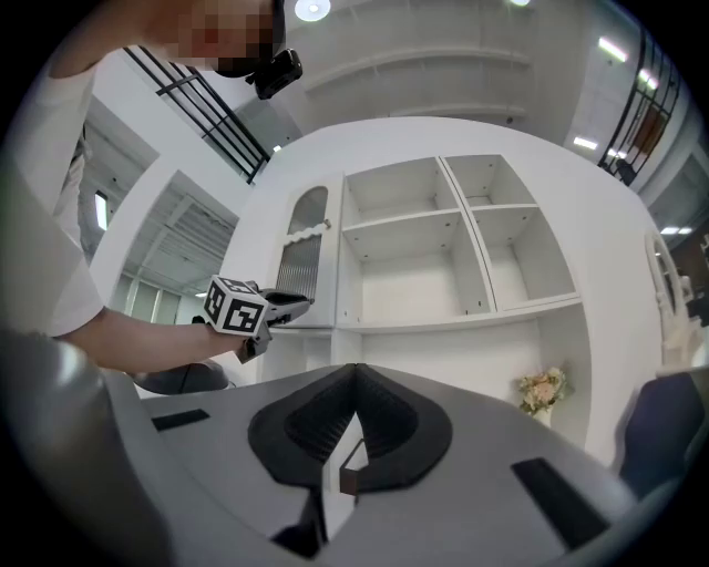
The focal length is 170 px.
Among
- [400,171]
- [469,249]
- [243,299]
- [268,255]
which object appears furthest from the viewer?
[268,255]

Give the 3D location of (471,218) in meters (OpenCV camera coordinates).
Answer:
(0.337, -0.182, 0.422)

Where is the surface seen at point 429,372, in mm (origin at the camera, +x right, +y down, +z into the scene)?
(258, 330, 526)

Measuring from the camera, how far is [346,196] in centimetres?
64.8

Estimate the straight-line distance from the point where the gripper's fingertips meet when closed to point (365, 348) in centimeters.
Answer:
57.1

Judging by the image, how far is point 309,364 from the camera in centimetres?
67.0

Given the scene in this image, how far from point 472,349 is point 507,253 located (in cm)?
42.7

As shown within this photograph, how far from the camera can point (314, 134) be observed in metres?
1.800

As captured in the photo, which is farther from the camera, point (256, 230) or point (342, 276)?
point (256, 230)

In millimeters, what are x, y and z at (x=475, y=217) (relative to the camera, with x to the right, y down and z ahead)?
(378, -200, 450)

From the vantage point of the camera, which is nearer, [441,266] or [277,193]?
[441,266]

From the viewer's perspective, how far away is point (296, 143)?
6.181 feet

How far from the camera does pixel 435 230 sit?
21.27 inches

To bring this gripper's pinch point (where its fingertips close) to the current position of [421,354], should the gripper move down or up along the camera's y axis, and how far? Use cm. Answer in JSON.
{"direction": "down", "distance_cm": 22.0}

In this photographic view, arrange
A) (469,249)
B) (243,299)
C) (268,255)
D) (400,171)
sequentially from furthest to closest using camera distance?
(268,255)
(400,171)
(469,249)
(243,299)

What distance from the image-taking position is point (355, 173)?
66.4 cm

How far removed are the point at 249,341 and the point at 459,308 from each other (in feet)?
2.131

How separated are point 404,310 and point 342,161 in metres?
1.284

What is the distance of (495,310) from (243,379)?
119.1cm

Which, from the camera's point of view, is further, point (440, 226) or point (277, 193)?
point (277, 193)

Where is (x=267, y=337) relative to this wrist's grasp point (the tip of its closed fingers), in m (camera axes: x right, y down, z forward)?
(-0.156, 0.051, 0.169)

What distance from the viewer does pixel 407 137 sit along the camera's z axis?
3.578 feet

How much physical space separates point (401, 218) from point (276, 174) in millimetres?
1823

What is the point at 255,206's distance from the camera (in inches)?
57.30

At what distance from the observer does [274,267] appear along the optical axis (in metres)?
0.586

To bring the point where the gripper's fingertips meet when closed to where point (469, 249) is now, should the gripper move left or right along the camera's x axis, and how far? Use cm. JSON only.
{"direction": "right", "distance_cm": 33.5}

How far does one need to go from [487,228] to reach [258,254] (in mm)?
1323
